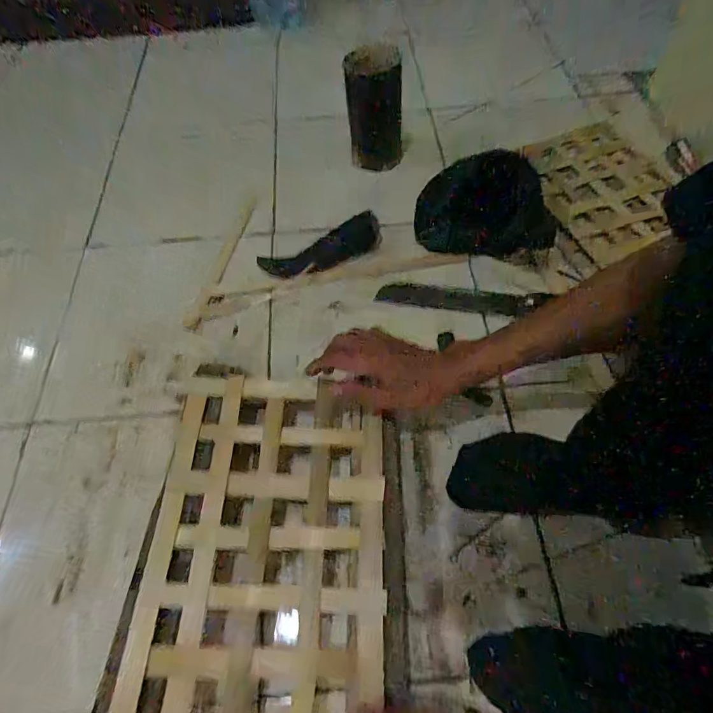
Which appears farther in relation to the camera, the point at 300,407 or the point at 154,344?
the point at 154,344

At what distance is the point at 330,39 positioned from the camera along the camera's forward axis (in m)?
0.472

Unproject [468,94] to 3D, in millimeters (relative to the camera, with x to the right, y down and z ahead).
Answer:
(138, -324, 558)

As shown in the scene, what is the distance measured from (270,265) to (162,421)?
0.264 meters

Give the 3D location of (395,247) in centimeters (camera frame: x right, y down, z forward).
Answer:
(5.9, -16.4, 67.6)

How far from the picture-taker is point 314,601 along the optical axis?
1.369 feet

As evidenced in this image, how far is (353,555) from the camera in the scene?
438mm

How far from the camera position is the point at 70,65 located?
2.033 ft

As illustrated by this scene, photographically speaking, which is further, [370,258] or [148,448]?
[370,258]

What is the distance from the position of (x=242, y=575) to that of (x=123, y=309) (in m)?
0.432

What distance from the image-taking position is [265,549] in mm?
435

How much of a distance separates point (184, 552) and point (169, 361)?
26.8cm

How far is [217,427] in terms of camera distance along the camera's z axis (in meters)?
0.494

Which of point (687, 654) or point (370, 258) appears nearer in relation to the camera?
point (687, 654)

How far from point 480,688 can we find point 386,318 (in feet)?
1.409

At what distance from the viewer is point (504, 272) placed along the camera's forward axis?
666 millimetres

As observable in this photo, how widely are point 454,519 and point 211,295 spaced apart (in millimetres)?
441

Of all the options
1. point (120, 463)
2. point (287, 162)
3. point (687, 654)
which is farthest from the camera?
point (287, 162)

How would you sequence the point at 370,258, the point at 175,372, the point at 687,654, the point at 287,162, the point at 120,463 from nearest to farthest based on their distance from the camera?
the point at 687,654 < the point at 120,463 < the point at 175,372 < the point at 370,258 < the point at 287,162

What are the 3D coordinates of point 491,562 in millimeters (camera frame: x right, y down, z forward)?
(142, 217, 474)

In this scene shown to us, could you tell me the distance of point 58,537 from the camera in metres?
0.491

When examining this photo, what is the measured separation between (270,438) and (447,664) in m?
0.279

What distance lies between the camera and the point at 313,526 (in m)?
0.447
